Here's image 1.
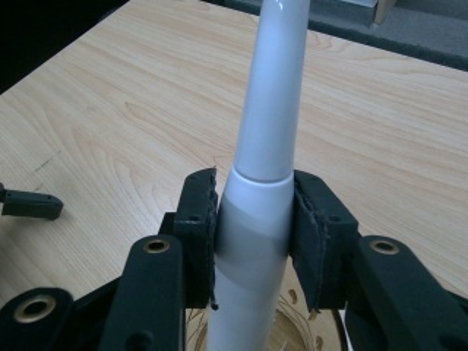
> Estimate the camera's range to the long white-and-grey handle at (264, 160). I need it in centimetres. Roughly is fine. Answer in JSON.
{"value_cm": 8}
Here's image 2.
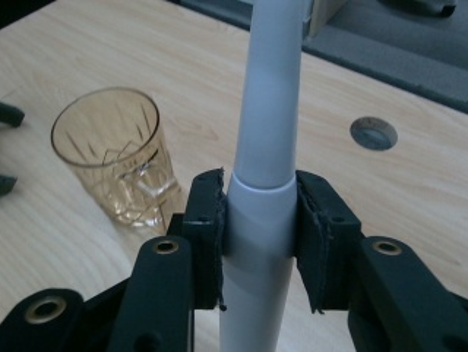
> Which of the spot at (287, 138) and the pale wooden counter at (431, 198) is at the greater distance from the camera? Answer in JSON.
{"value": "pale wooden counter at (431, 198)"}
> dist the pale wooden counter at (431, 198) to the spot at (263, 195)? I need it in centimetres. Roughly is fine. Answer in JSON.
{"value_cm": 28}
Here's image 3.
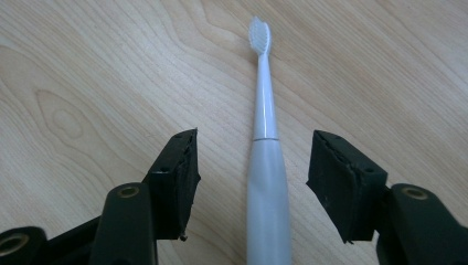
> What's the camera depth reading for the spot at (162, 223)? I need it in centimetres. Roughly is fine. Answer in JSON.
{"value_cm": 7}
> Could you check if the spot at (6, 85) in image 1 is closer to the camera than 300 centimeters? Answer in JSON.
{"value": true}
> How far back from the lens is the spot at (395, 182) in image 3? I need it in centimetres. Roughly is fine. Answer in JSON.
{"value_cm": 16}
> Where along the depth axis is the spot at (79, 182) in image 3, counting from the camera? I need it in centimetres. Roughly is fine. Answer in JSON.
{"value_cm": 15}
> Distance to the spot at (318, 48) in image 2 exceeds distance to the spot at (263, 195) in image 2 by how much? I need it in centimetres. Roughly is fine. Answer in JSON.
{"value_cm": 129}
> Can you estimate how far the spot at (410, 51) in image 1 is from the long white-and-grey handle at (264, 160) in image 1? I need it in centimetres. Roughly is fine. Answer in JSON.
{"value_cm": 128}
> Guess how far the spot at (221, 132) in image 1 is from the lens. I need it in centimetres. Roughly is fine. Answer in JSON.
{"value_cm": 28}
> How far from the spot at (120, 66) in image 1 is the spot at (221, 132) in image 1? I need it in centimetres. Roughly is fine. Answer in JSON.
{"value_cm": 17}
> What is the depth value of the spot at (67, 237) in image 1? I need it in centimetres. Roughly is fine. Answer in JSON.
{"value_cm": 24}
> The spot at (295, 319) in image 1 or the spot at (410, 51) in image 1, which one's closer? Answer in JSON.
{"value": "spot at (295, 319) in image 1"}
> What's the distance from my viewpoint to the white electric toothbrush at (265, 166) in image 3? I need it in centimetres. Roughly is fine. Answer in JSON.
{"value_cm": 14}
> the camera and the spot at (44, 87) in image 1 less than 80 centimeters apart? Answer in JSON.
{"value": true}
